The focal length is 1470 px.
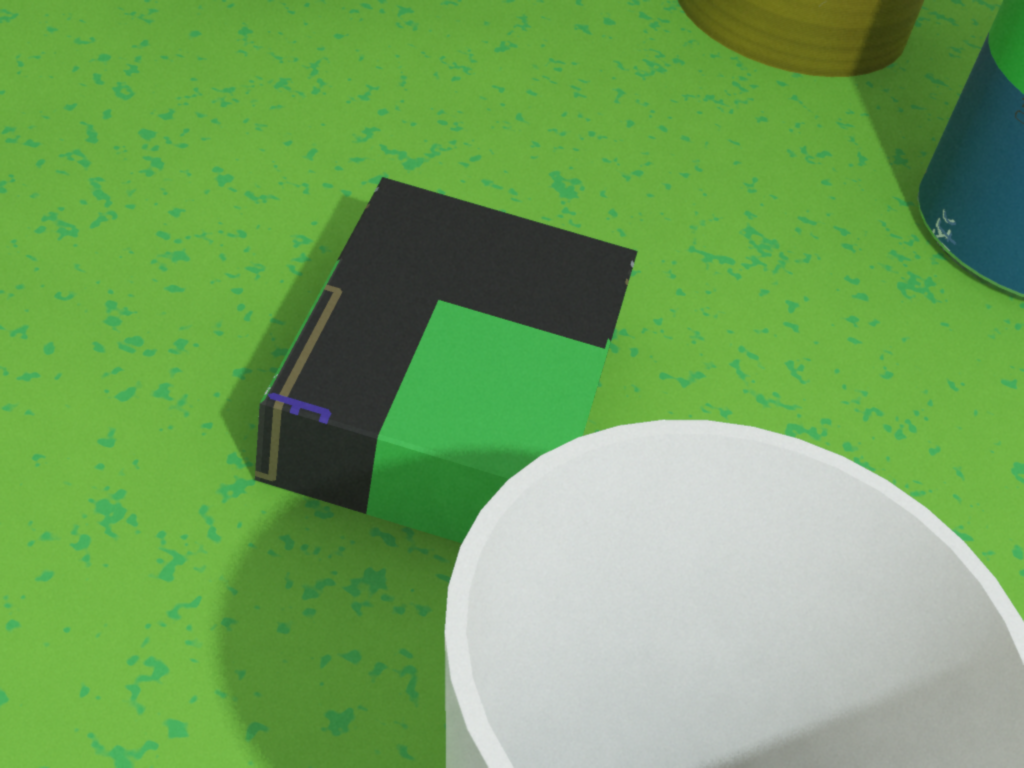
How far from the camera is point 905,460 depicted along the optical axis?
385 millimetres

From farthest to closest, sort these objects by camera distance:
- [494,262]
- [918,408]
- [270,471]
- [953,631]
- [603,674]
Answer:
1. [918,408]
2. [494,262]
3. [270,471]
4. [603,674]
5. [953,631]

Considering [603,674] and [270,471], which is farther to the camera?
[270,471]

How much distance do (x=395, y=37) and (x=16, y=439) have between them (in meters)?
0.207

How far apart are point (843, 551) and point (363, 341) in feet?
0.448

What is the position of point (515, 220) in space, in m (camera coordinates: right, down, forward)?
(0.001, -0.043, 0.384)

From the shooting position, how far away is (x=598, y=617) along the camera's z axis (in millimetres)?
264

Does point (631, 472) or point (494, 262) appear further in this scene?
point (494, 262)

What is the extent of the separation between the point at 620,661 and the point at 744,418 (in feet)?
0.418

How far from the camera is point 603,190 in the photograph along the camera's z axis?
44.6 centimetres

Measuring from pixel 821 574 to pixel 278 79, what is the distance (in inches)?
10.73

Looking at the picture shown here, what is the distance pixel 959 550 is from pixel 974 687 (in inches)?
0.84

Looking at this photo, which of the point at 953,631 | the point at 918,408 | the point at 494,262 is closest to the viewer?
the point at 953,631

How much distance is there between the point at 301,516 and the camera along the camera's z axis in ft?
1.113

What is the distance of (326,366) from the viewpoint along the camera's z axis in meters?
0.335

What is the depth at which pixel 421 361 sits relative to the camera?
34.2 centimetres

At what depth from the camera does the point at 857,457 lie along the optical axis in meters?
0.383

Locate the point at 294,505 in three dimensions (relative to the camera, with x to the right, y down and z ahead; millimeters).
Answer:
(-50, 28, 341)

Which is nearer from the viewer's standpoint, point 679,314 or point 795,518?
point 795,518

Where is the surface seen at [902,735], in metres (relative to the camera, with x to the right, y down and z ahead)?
(0.065, 0.059, 0.245)

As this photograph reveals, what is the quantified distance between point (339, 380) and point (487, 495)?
43 mm

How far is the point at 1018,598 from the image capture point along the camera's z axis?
35.8 cm

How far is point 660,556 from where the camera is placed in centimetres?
25.8
